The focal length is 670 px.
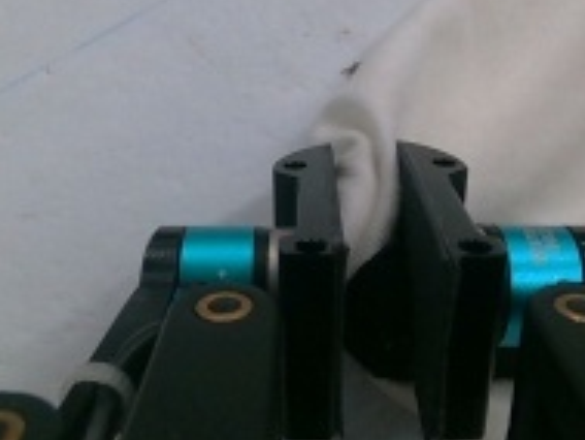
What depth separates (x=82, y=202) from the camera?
0.116 metres

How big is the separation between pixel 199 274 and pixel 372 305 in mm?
27

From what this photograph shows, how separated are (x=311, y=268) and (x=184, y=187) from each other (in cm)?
4.9

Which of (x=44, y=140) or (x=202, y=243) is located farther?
(x=44, y=140)

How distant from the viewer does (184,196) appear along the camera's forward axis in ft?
0.386

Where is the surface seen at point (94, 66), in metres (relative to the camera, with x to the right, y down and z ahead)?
(-0.038, -0.030, 0.130)

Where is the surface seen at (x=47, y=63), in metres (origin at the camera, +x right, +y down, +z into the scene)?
(-0.047, -0.030, 0.130)

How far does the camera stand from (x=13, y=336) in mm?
104

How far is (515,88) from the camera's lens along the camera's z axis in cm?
11.7

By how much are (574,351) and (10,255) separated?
0.086 meters

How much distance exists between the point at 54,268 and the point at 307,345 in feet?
0.168

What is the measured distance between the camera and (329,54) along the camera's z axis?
136 mm

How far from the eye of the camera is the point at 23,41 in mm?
132

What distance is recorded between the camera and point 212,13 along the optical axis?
13.9 cm

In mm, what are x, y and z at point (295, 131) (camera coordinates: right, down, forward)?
(1, -17, 125)

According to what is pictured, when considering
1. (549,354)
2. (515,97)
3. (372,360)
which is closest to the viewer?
(549,354)

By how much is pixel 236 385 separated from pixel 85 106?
8.1cm

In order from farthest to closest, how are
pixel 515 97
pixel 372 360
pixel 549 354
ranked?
pixel 515 97 → pixel 372 360 → pixel 549 354

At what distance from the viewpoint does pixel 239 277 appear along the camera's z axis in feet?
0.268

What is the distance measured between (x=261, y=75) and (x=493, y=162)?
50 mm

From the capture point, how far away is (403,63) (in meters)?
0.113

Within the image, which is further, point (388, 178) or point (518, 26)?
point (518, 26)

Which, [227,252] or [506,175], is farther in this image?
[506,175]
